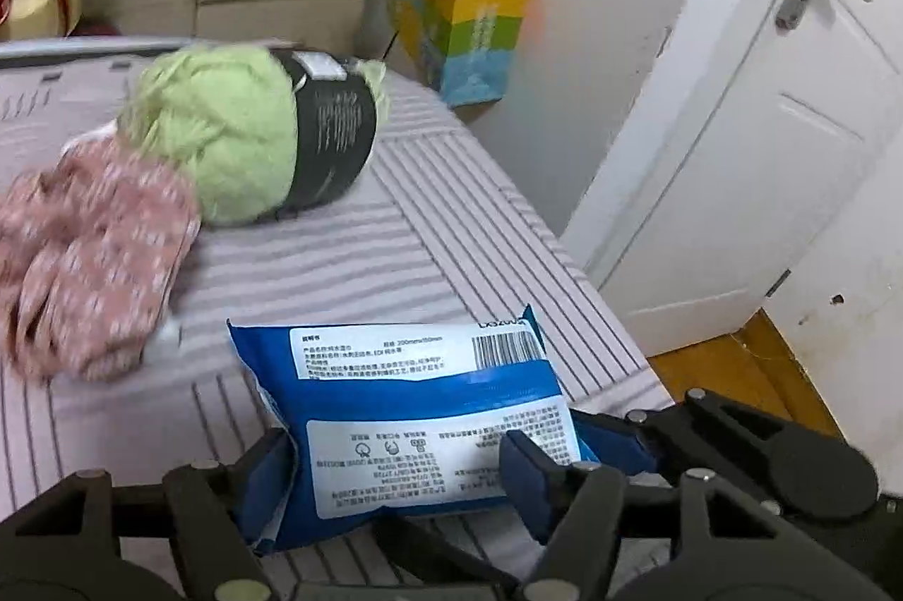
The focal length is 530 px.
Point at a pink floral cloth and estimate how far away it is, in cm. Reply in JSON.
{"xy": [87, 244], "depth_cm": 15.4}
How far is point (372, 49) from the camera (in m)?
1.019
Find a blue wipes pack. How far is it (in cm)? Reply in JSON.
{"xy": [397, 419], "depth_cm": 16.1}
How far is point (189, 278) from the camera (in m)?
0.213
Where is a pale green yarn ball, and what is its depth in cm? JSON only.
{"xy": [217, 110], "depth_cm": 18.2}
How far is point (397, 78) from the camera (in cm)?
38.6
